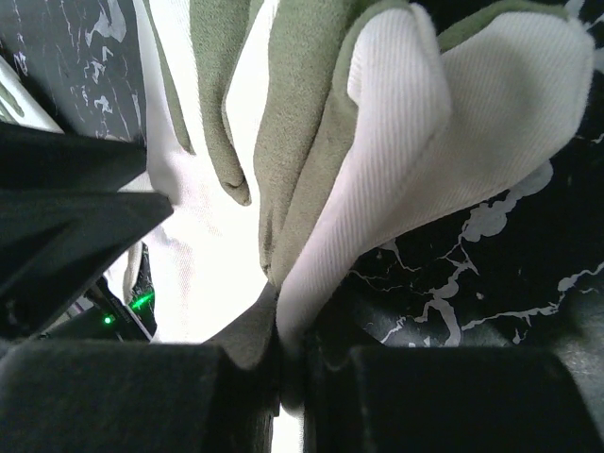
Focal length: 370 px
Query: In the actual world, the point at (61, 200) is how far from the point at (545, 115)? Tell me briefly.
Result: Straight line: 0.149 m.
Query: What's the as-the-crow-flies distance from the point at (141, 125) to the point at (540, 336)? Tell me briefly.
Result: It's about 0.197 m.
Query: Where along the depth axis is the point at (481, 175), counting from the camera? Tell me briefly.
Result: Approximately 0.081 m.
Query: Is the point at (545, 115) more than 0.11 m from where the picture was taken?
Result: No.
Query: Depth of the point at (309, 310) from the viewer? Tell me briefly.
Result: 0.086 m from the camera.
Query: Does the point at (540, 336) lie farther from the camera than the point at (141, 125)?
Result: No.
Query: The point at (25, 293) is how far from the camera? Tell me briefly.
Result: That's 0.146 m.
